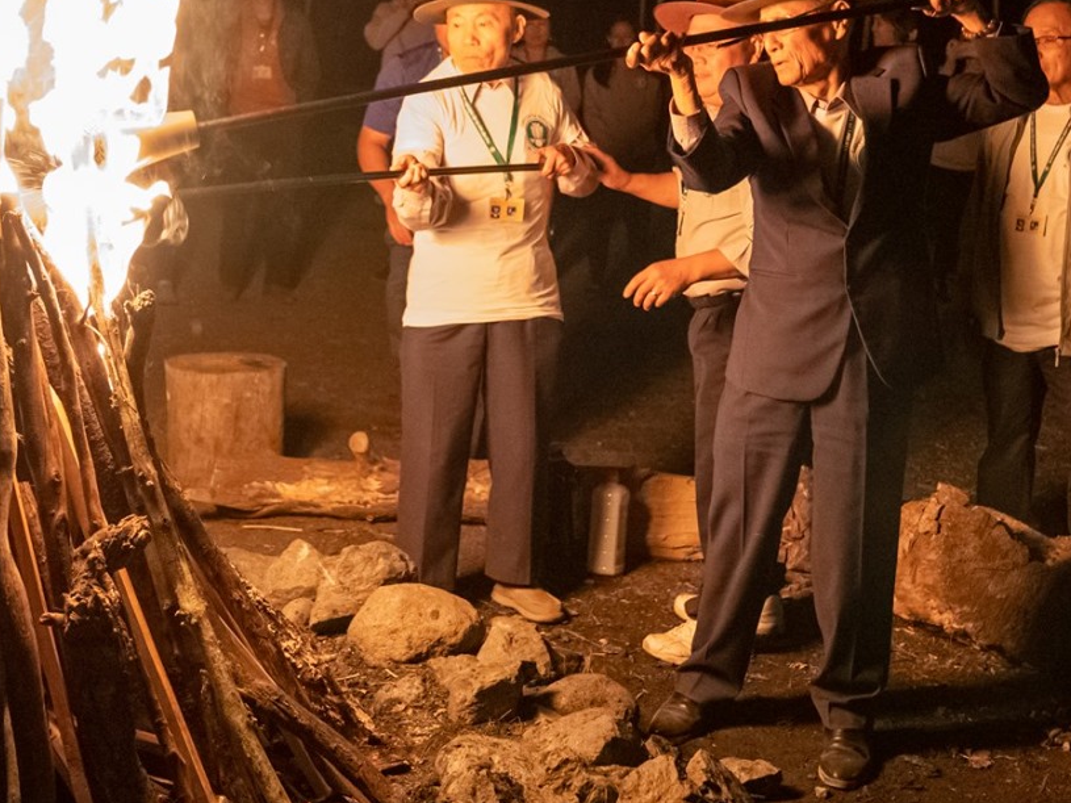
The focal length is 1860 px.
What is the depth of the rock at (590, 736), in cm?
498.8
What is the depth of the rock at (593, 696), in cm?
549.2
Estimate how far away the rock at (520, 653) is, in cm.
572.3
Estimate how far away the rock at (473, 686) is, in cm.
538.3
